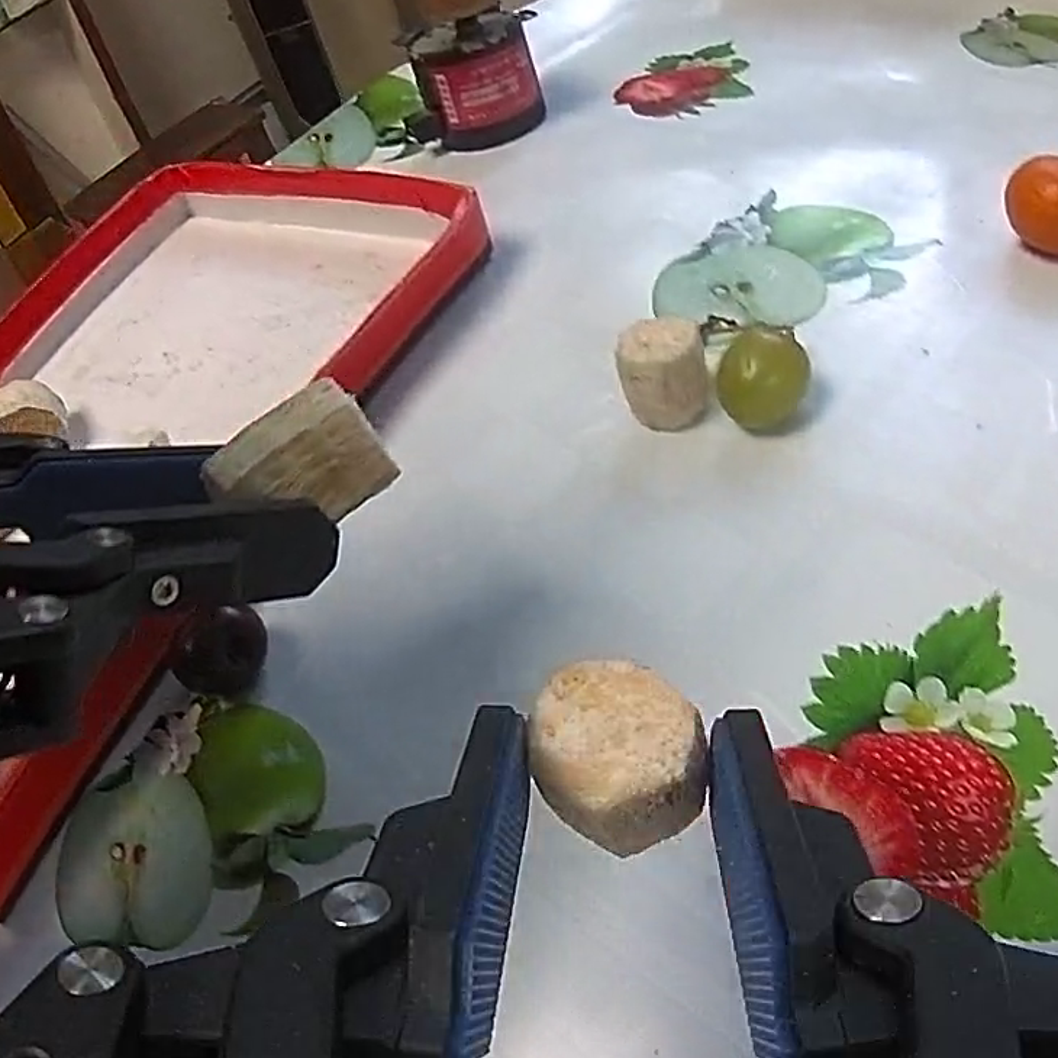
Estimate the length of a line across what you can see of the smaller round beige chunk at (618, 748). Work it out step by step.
True size ≈ 2.8 cm
Endpoints: (618, 660), (618, 855)
Apparent size = 855 - 660 = 195 px
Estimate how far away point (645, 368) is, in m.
0.241
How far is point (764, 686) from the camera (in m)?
0.199
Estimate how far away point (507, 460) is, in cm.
26.5
